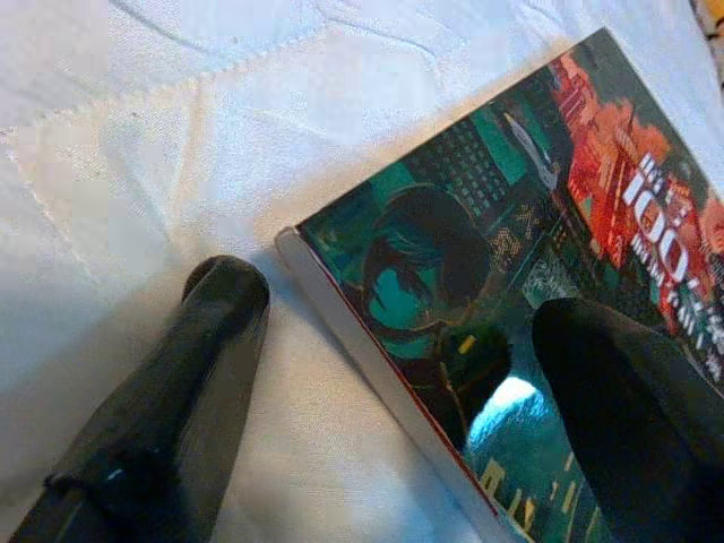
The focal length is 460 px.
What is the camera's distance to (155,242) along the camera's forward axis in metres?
0.090

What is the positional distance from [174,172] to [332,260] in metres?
0.037

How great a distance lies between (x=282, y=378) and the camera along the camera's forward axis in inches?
3.67

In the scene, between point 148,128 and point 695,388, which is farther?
point 148,128

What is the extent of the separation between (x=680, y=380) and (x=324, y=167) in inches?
3.22

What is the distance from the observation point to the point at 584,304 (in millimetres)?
87

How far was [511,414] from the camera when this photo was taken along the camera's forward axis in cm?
10.2

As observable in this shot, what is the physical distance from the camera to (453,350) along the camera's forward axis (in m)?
0.098

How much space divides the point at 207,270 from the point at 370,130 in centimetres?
5.7

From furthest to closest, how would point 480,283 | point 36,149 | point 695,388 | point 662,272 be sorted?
1. point 662,272
2. point 480,283
3. point 36,149
4. point 695,388

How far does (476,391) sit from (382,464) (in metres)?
0.025

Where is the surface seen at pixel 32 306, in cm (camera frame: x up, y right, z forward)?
(-0.5, -5.5, 7.6)

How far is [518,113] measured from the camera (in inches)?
5.58

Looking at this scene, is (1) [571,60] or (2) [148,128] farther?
(1) [571,60]

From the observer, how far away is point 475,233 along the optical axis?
114 mm

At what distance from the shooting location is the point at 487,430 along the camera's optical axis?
0.319 ft

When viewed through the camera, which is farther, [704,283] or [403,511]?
[704,283]

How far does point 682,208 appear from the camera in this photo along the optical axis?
0.621 feet

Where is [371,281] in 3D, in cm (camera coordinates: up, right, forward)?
(-0.2, 0.1, 9.3)

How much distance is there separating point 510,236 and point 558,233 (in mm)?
22

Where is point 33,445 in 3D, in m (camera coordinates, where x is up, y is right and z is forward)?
(-0.026, -0.050, 0.070)

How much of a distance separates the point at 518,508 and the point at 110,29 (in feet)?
0.423

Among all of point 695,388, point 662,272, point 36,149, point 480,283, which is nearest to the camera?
point 695,388
